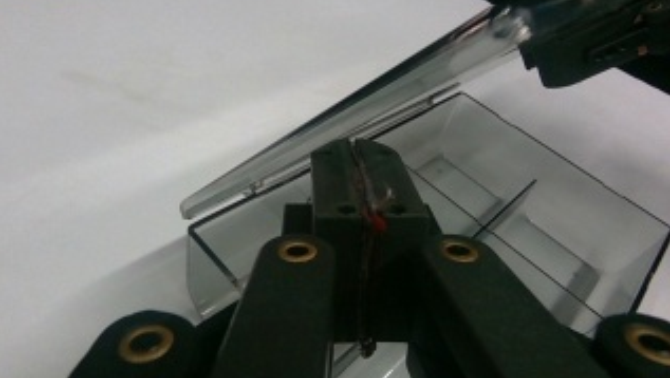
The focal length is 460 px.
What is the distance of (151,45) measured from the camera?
11.69 inches

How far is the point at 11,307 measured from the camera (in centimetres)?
16.0

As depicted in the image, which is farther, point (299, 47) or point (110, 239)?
point (299, 47)

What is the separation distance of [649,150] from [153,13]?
1.293ft

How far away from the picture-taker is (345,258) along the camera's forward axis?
0.079 meters

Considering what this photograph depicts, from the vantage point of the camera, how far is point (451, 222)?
9.71 inches

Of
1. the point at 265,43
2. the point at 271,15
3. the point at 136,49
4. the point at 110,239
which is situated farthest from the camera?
the point at 271,15

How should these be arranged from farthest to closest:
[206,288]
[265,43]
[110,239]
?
[265,43], [110,239], [206,288]

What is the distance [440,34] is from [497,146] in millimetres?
206

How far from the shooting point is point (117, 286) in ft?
0.577

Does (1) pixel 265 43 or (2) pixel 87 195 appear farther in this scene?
(1) pixel 265 43

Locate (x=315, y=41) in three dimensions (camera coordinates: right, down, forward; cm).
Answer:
(-1.5, -11.8, 35.7)

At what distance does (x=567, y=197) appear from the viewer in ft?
0.801

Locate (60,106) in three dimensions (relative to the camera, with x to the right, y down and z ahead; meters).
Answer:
(-0.149, -0.045, 0.236)

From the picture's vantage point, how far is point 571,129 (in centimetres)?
35.9

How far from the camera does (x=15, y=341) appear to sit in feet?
0.503

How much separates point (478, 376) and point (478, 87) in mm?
344

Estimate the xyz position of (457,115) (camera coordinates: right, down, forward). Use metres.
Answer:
(0.070, -0.043, 0.264)

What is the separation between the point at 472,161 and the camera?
0.897 feet

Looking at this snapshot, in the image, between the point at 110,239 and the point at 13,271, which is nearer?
the point at 13,271

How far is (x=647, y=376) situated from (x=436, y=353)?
26mm

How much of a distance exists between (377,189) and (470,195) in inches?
7.64

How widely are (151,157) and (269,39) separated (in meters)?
0.157
